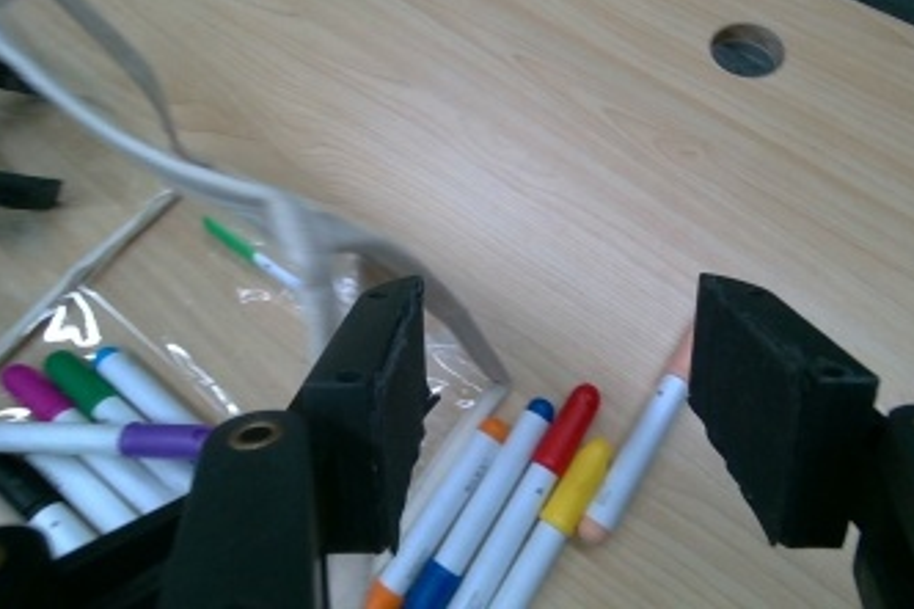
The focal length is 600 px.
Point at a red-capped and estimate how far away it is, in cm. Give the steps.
Position in the image: (560, 442)
Edges: (547, 466), (590, 385)
Apparent size = √((590 - 547)² + (466 - 385)²) = 92 px
True size ≈ 4.4 cm
Distance from the camera = focal length · true size / apparent size = 600 · 4.4 / 92 = 28.7 cm
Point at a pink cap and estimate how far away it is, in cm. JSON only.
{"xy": [34, 389], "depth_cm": 30.6}
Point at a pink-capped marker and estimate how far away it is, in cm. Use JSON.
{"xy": [130, 478], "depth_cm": 28.6}
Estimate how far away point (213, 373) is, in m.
0.322
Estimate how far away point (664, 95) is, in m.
0.391
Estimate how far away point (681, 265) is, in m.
0.340
